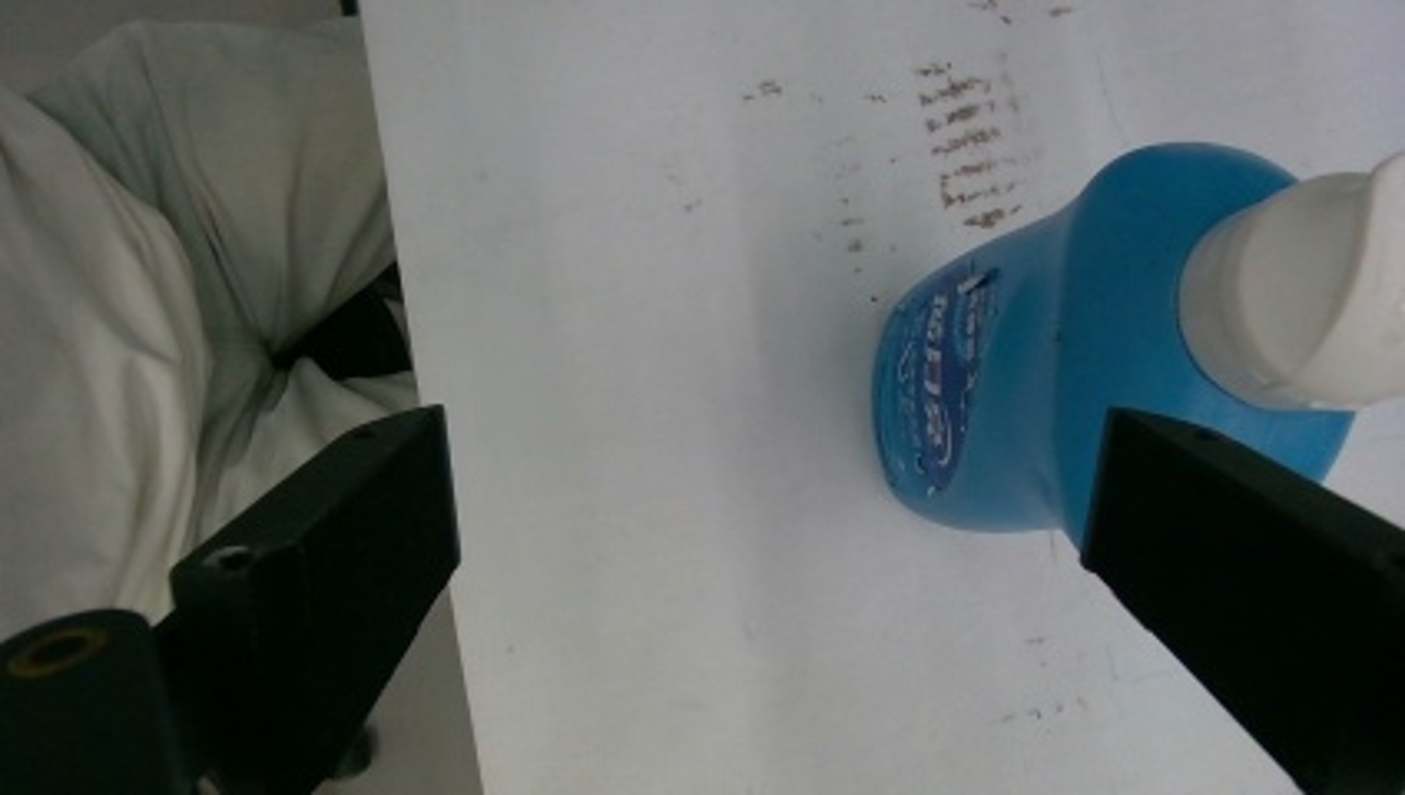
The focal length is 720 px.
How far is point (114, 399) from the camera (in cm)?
36.4
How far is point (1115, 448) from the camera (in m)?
0.093
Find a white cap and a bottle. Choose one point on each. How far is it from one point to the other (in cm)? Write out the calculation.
White cap: pixel (1293, 273), depth ≈ 9.6 cm
Bottle: pixel (1191, 303), depth ≈ 11.0 cm
Gap in the image plane ≈ 0.5 cm
Depth gap = 11.0 − 9.6 = 1.4 cm
Distance = √(gap in the image plane² + depth gap²) = √(0.5² + 1.4²) = 1.5 cm
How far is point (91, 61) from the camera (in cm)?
41.9
